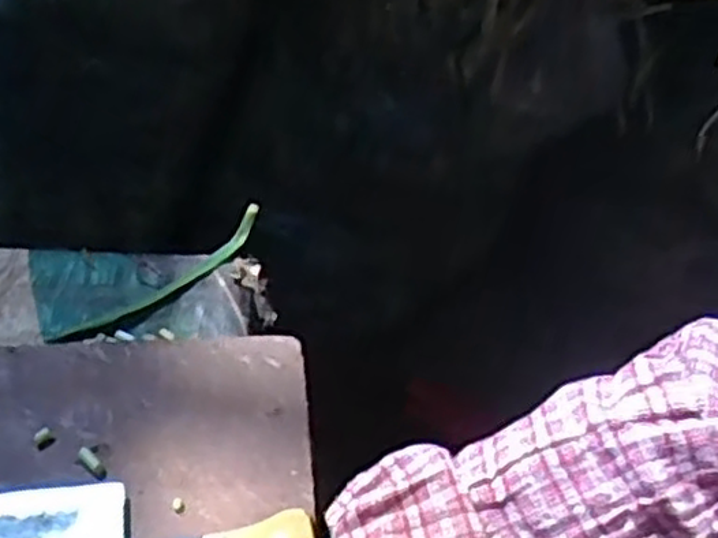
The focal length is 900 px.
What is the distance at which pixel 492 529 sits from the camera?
0.34 m

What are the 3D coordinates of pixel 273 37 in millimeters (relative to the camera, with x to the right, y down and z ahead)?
(-76, -205, 801)

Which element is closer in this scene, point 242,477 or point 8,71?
point 242,477

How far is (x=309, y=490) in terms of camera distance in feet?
1.66

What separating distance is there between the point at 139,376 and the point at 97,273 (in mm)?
102

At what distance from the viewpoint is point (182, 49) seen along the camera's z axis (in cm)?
82.1

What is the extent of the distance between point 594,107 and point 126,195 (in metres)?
0.45

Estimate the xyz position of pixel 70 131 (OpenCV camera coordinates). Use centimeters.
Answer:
(-27.6, -13.1, 84.7)

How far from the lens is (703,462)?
0.32m

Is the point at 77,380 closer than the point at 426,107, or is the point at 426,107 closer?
the point at 77,380

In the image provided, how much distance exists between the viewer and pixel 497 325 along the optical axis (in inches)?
37.56

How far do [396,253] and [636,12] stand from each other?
0.31m

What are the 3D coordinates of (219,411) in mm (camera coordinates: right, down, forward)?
(-85, 86, 538)

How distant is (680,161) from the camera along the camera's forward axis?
0.83 meters

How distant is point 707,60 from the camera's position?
798mm

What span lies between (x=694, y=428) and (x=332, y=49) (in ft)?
1.83

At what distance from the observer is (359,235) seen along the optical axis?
0.91 metres

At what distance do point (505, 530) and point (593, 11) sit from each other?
0.55m

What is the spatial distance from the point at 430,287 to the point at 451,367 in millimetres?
100

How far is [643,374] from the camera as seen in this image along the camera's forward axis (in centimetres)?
34.3

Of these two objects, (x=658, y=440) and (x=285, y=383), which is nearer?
(x=658, y=440)

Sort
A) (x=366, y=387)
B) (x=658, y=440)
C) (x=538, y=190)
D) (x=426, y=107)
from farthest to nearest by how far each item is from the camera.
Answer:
(x=366, y=387) > (x=538, y=190) > (x=426, y=107) > (x=658, y=440)

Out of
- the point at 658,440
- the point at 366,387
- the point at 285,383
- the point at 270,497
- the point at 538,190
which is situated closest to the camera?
the point at 658,440
